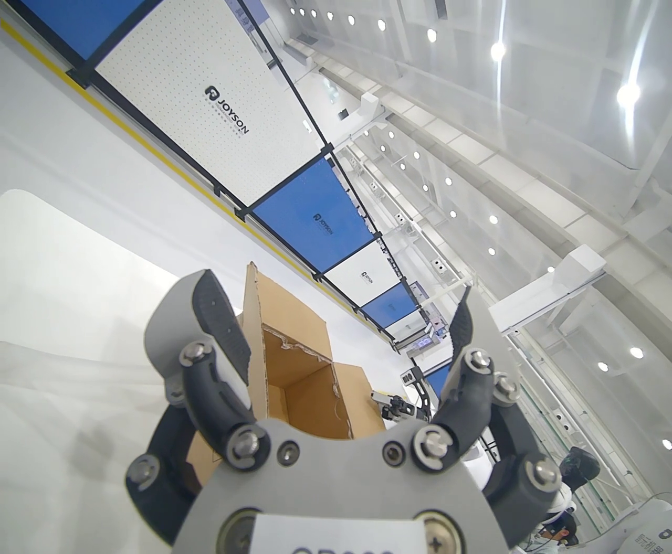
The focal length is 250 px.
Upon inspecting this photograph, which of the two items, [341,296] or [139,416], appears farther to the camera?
[341,296]

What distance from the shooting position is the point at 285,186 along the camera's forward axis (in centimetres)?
247.0

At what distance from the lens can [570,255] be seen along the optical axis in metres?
5.64

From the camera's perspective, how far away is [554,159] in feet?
20.33

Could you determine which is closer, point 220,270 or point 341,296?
point 220,270

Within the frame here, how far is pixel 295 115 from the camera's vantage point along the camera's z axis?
2.05 meters

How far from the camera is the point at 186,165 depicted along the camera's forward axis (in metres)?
2.14

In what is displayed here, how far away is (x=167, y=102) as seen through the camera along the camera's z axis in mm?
1709

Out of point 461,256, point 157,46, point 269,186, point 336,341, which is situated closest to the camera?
point 157,46

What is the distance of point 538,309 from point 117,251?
26.080 feet

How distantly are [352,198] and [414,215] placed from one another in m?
7.30

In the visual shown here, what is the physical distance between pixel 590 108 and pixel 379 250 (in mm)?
6127

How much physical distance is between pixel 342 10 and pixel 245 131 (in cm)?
1185.0

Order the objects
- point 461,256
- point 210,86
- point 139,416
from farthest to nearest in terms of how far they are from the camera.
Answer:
point 461,256 → point 210,86 → point 139,416

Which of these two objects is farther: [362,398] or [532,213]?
[532,213]

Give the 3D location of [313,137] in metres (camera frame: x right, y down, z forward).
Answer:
(-0.264, -1.251, 2.221)

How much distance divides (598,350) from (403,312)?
6.60 m

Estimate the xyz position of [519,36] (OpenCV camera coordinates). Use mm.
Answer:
(4217, -5766, 5378)

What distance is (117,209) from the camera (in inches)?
48.66

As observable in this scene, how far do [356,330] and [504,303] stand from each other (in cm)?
486.6

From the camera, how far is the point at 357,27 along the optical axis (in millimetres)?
9208

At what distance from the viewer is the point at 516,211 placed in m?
7.26

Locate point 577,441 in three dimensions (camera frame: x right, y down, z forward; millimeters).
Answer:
(7130, 5044, 6939)
